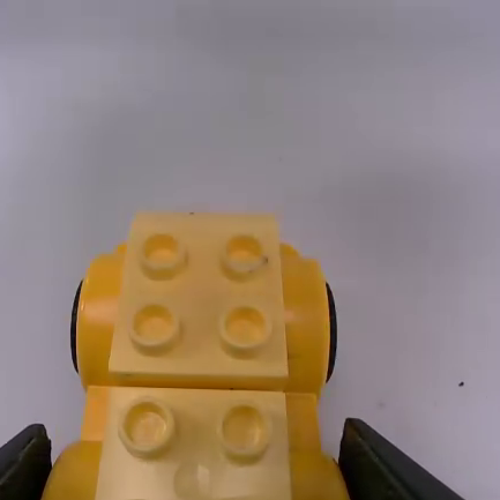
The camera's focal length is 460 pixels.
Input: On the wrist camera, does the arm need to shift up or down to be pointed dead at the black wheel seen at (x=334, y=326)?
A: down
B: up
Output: B: up
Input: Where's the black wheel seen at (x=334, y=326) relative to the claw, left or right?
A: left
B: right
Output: B: right
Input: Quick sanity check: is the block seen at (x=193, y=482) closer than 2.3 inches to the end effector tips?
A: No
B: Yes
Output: B: Yes
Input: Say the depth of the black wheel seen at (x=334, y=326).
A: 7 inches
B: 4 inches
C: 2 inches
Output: B: 4 inches
